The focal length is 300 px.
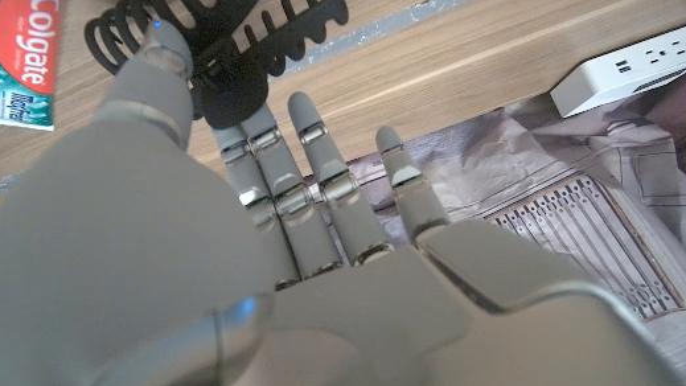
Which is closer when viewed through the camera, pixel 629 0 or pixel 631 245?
pixel 629 0

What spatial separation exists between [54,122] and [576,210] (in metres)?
0.584

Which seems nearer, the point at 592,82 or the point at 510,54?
the point at 510,54

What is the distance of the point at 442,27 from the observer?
10.68 inches

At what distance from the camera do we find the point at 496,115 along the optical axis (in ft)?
1.648

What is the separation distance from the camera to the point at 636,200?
427mm

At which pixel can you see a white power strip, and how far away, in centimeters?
(633, 65), 43.0 centimeters

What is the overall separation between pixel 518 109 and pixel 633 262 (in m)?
0.239

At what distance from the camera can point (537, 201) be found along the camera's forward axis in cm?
45.0

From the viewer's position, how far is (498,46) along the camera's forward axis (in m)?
0.332

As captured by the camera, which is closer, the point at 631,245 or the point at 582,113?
the point at 631,245

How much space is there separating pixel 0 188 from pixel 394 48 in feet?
1.318

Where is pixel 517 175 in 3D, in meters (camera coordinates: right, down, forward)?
(0.249, -0.023, 0.464)

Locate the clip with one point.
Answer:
[224,24]

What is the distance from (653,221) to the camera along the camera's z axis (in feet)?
1.372

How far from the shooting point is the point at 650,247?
40.9 centimetres

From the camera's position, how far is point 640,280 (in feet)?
1.343

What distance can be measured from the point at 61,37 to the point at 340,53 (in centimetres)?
19.0

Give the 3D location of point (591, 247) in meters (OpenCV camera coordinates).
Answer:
(0.321, 0.067, 0.427)
